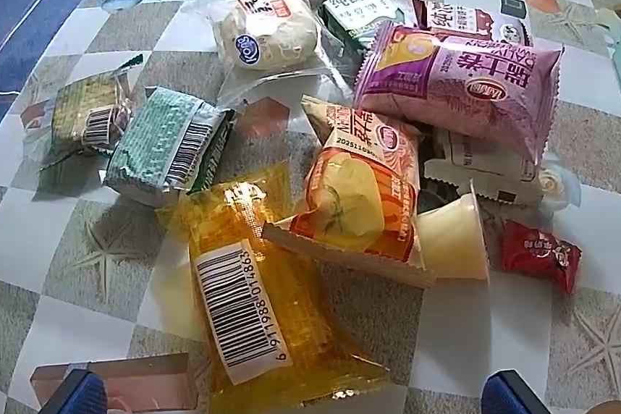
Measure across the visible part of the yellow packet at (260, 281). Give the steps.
True size: about 9.6 cm
Endpoints: (229, 182), (298, 404)
Size in pixels = sqrt((298 - 229)^2 + (404 - 182)^2) = 232 px
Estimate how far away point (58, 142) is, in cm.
23.7
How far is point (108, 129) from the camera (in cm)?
23.6
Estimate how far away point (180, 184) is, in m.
0.209
